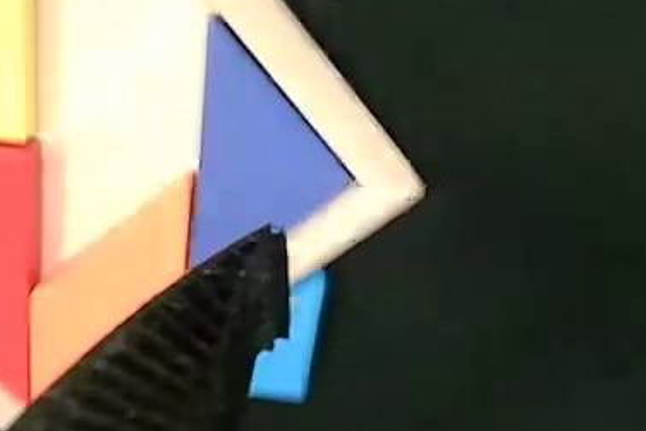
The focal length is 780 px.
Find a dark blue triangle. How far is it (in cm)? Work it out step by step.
Location: (270, 169)
Endpoints: (204, 142), (332, 153)
Span in pixels = √((332 − 204)² + (153 − 142)²) = 128 px
Actual span ≈ 2.9 cm
Depth = focal length × actual span / span in pixels = 780 × 2.9 / 128 = 17.7 cm
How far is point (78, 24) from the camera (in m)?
0.17
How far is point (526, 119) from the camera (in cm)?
18.4
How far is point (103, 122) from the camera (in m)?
0.17
